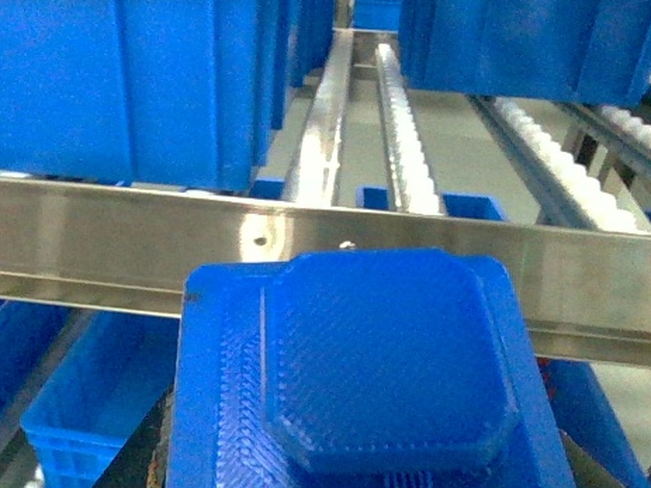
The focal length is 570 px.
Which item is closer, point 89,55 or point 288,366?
point 288,366

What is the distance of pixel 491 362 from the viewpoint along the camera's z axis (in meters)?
0.067

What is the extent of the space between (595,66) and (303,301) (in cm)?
84.4

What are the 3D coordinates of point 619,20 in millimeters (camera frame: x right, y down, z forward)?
(377, -288, 760)

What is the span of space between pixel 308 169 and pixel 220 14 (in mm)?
122

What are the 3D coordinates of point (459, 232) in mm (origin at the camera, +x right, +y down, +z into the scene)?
(84, -7, 365)

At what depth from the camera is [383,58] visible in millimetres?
1014

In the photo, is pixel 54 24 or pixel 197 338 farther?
pixel 54 24

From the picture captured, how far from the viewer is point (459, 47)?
79.1 centimetres

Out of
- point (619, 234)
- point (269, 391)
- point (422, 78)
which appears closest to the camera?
point (269, 391)

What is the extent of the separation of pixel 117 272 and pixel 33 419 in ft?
1.361

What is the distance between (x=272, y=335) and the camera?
0.066 metres

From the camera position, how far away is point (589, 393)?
832 millimetres

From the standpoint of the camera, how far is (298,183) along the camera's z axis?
1.321 feet

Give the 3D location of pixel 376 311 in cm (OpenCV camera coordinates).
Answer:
(0.6, 0.8, 6.9)

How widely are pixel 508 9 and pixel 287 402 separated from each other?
809 mm

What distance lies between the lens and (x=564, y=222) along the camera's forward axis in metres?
0.495

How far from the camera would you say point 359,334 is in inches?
2.63

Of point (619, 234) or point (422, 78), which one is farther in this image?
point (422, 78)

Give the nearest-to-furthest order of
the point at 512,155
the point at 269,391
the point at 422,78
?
the point at 269,391 → the point at 512,155 → the point at 422,78

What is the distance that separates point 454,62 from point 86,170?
0.561 metres

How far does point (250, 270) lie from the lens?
0.076 metres
